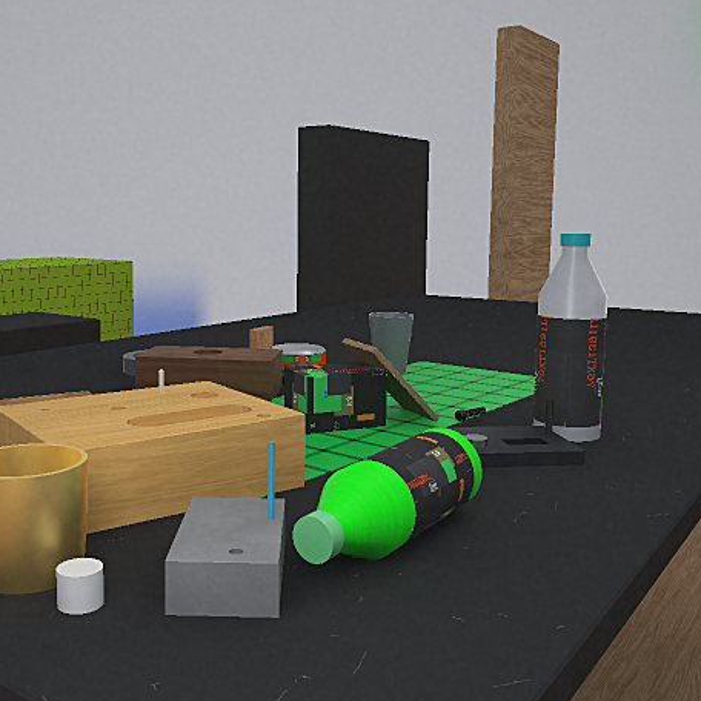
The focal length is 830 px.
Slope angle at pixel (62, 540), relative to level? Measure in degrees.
~86 degrees

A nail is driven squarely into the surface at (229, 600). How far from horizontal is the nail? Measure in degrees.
~0 degrees

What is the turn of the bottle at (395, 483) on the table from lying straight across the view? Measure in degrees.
~59 degrees

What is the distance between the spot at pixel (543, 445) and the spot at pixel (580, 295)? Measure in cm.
~16 centimeters

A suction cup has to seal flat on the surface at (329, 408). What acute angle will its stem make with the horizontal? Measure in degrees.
~0 degrees

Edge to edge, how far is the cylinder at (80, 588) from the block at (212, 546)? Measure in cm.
~4 centimeters

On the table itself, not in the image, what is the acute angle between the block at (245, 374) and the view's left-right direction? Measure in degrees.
~4 degrees

